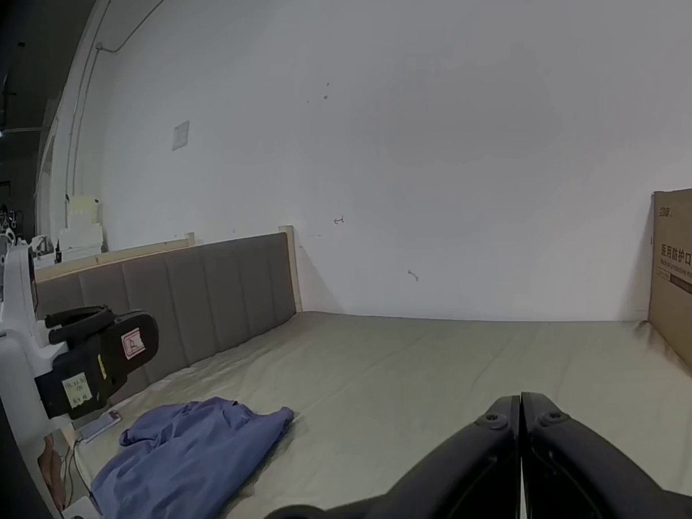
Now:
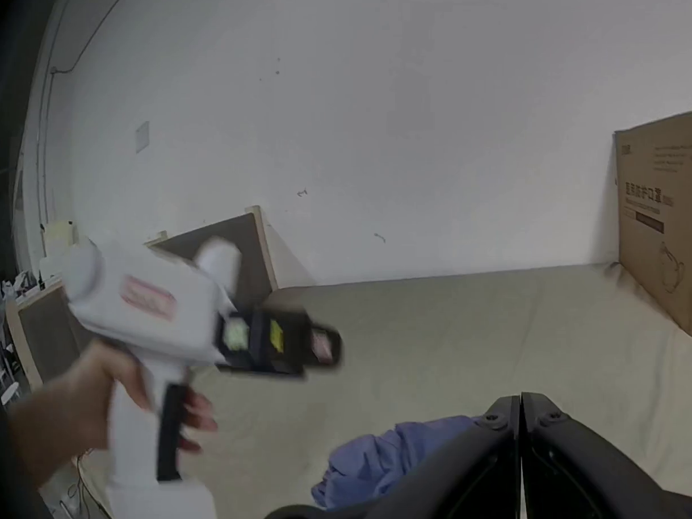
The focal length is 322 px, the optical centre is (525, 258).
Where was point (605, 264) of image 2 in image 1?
[635, 322]
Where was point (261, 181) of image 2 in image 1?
[298, 202]
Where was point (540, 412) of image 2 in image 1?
on the gripper
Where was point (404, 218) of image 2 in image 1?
[439, 259]
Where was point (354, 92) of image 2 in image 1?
[401, 128]
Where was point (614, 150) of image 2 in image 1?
[652, 211]
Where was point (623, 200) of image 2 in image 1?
[657, 260]
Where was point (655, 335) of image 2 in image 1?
[685, 399]
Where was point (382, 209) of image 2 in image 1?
[418, 248]
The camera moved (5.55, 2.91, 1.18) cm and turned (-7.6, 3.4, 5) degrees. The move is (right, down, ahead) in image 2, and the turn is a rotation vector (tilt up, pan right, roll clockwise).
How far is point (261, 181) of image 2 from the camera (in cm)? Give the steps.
Same point in image 1: (298, 202)
Lens distortion: too large to triangulate
Estimated depth ≈ 106.3 cm
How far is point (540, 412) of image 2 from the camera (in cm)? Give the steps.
Same point in image 1: it moves with the camera, so can't triangulate
Estimated depth ≈ 9.0 cm
